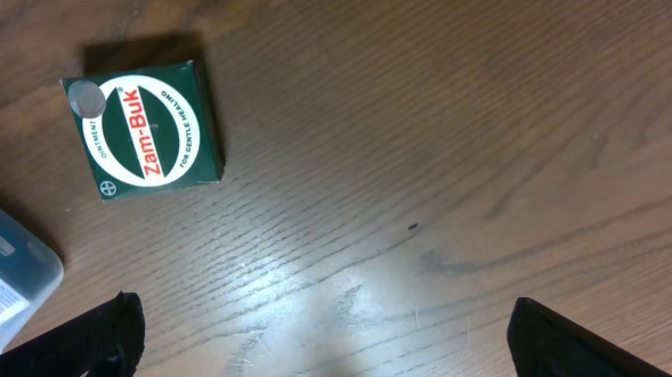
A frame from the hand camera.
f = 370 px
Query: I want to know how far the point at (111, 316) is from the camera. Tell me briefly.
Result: Seen from the camera, the point at (111, 316) lies at a depth of 8.0 centimeters.
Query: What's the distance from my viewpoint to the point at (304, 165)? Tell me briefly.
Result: The point at (304, 165) is at a depth of 22.5 centimeters.
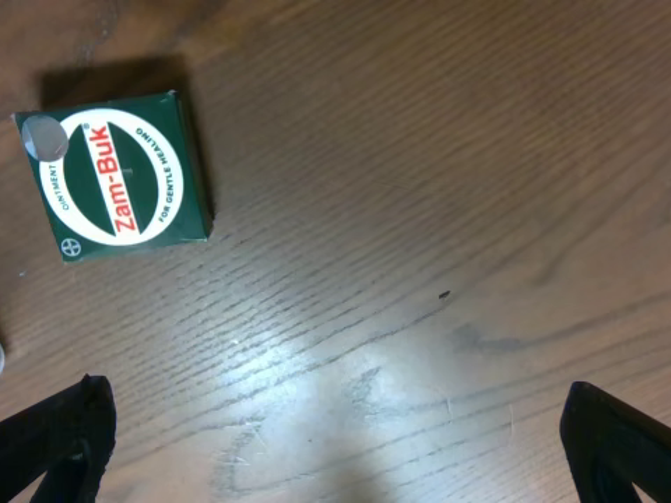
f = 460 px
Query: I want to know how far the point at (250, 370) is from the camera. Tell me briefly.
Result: Seen from the camera, the point at (250, 370) lies at a depth of 25.0 centimeters.
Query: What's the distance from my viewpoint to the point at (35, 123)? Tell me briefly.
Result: The point at (35, 123) is at a depth of 17.1 centimeters.
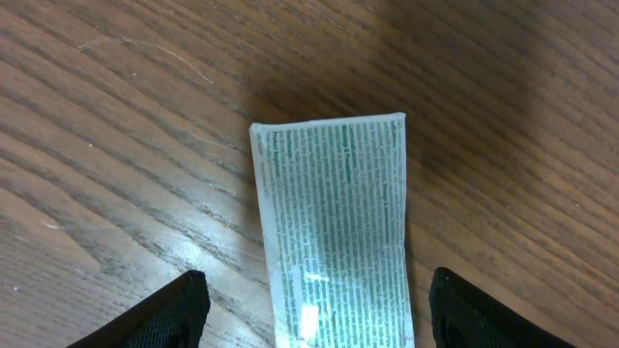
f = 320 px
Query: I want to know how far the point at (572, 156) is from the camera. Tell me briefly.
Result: Seen from the camera, the point at (572, 156) lies at a depth of 13.2 centimeters.
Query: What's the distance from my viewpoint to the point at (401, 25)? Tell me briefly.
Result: The point at (401, 25) is at a depth of 12.0 centimeters.
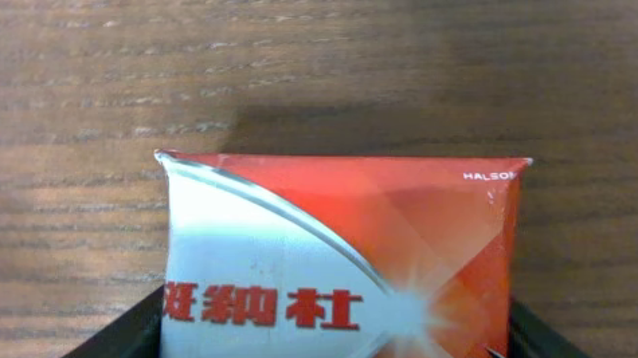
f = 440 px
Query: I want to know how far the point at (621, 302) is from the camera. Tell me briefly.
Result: Seen from the camera, the point at (621, 302) lies at a depth of 10.7 centimeters.
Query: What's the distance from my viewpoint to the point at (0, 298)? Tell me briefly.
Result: The point at (0, 298) is at a depth of 11.3 centimeters.
